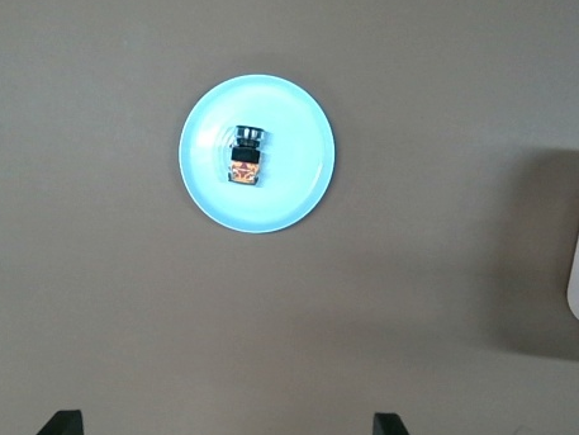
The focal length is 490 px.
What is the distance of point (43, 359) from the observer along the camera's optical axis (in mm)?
622

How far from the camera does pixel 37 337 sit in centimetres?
62.0

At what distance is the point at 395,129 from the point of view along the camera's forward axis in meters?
0.608

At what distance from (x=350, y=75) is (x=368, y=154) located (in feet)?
0.312

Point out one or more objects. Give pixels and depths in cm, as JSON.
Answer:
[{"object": "light blue plate", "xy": [293, 193], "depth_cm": 60.5}, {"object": "orange switch", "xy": [246, 156], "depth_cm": 57.9}]

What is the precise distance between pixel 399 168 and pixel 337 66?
14.2 centimetres

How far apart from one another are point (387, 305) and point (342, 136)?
21.7 cm

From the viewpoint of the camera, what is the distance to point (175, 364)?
24.61 inches

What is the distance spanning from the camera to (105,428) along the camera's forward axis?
630 mm

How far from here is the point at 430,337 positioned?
2.057ft

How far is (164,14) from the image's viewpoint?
1.952ft

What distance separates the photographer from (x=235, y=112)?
59.7cm

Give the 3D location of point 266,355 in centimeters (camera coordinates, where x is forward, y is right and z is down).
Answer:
(62.6, -3.0, 17.9)

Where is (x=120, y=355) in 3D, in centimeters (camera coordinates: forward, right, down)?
(62.3, -22.2, 18.2)

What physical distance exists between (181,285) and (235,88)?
9.94 inches
